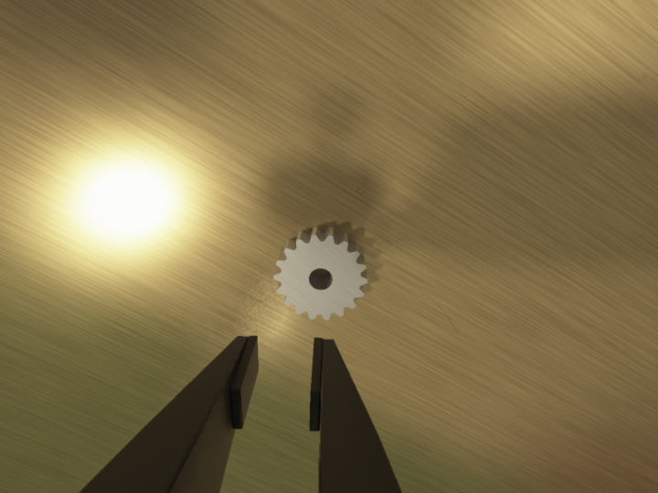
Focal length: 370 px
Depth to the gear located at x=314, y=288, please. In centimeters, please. I'd estimate 16.2 centimeters.
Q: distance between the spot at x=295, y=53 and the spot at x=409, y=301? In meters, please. It comes to 0.118 meters.
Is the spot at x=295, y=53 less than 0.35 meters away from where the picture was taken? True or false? true
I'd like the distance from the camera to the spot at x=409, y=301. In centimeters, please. Somewhere near 17.6 centimeters.
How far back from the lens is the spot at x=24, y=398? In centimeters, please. The camera is 20.0 centimeters from the spot at x=24, y=398.
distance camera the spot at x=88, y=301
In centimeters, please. That's 17.9 centimeters.
